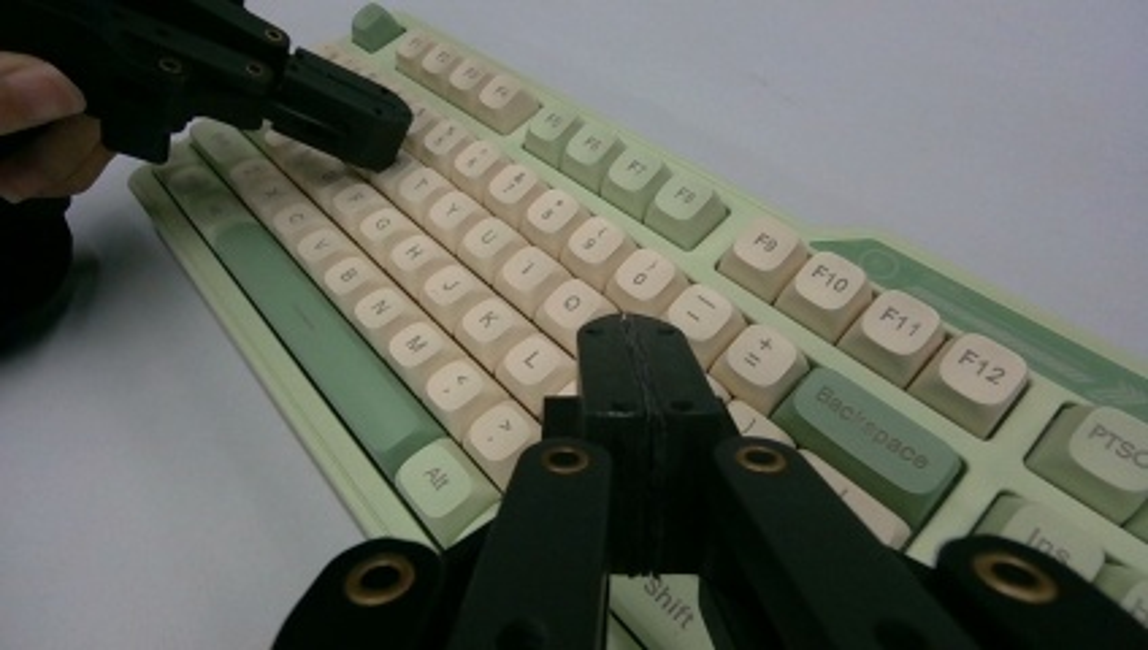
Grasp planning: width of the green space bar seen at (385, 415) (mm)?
17 mm

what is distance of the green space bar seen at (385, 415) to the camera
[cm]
15.2 cm

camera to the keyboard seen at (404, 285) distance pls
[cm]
17.9 cm

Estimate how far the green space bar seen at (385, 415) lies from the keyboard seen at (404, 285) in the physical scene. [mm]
45 mm

